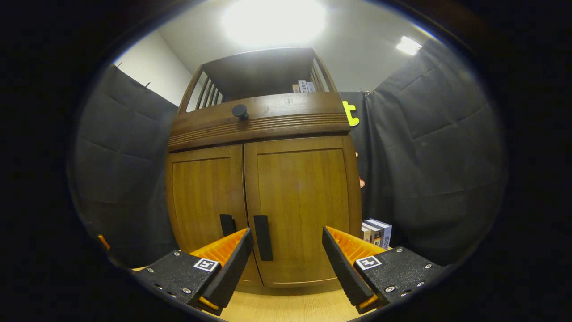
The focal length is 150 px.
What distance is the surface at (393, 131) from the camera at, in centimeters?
78.1cm
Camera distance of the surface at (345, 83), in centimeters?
123.6cm
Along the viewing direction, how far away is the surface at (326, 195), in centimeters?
30.5cm
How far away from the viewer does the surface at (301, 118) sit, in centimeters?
34.4cm
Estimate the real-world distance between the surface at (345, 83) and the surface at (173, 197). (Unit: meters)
1.735m
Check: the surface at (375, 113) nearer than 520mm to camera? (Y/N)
N
